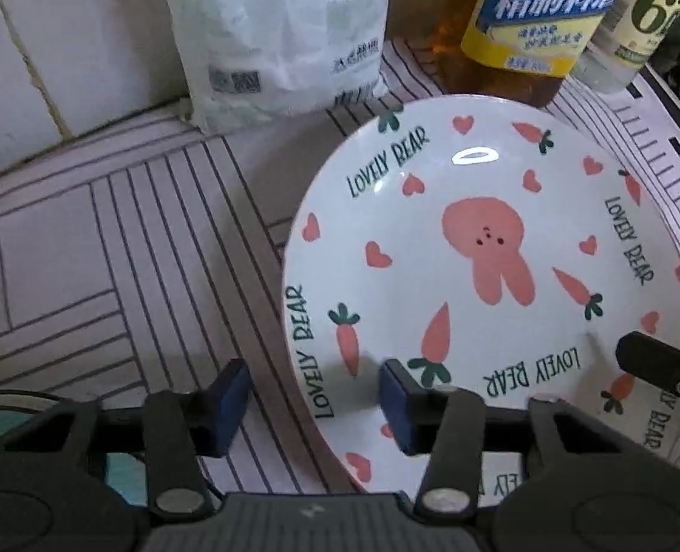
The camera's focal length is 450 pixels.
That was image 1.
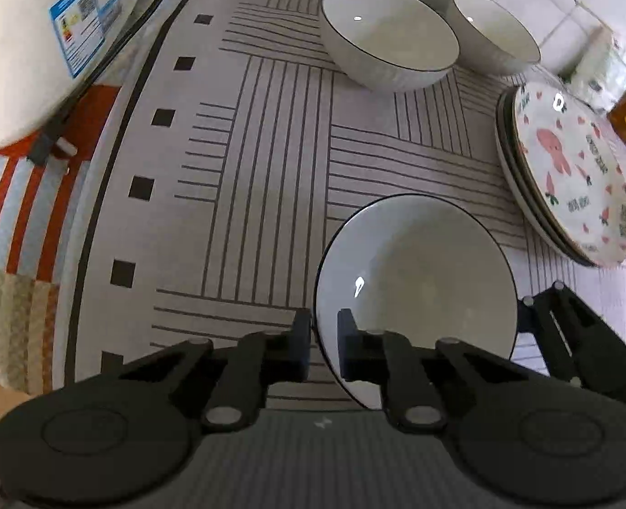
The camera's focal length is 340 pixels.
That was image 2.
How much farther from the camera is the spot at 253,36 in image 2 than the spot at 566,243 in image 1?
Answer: 5.9 cm
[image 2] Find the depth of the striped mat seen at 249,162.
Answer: approximately 23.5 cm
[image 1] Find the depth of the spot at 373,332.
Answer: approximately 17.8 cm
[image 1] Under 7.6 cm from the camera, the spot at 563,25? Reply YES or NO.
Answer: NO
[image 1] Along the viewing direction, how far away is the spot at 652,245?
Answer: approximately 19.0 cm
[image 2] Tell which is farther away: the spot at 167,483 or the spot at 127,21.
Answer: the spot at 127,21
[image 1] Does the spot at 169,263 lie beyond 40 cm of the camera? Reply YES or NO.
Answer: NO
